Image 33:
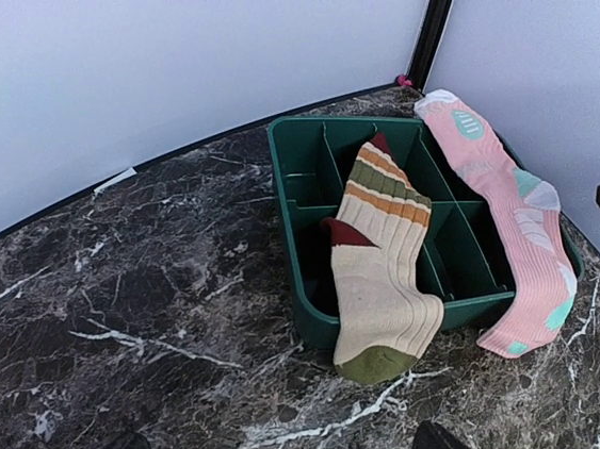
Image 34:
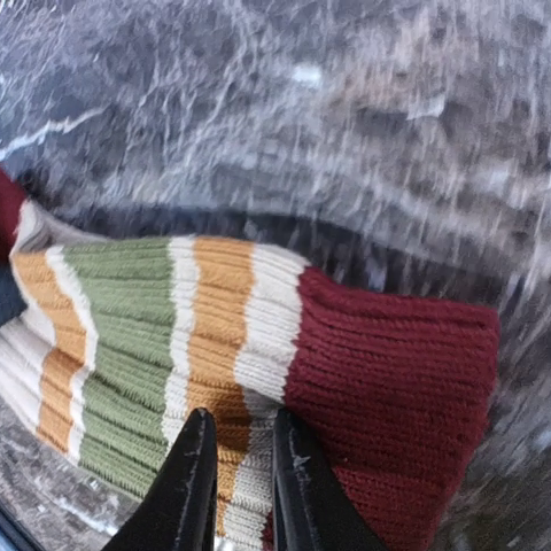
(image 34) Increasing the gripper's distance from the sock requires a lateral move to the right.
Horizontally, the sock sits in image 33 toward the right.
